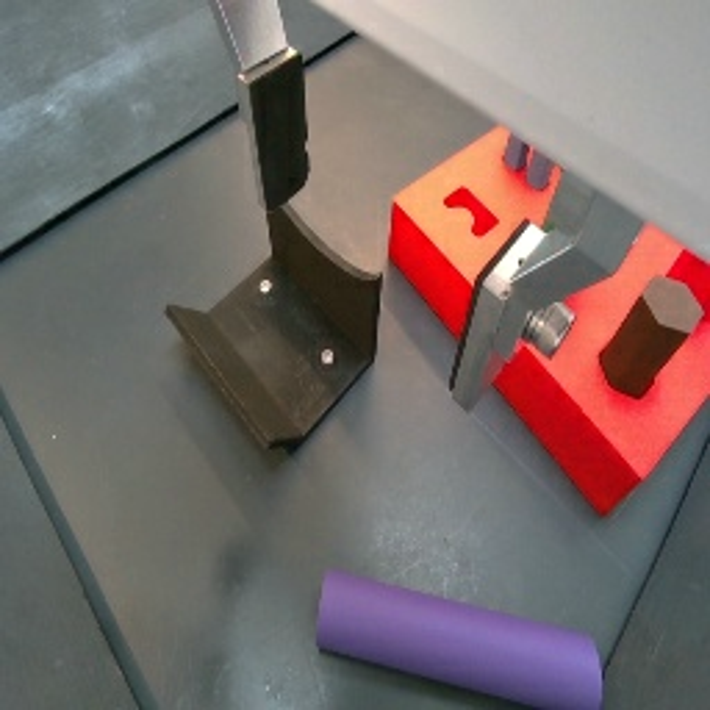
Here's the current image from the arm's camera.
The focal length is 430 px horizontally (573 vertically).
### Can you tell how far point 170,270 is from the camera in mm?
383 mm or so.

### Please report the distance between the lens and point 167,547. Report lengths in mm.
280 mm or so.

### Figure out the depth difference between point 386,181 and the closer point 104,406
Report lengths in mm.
Depth difference is 115 mm.

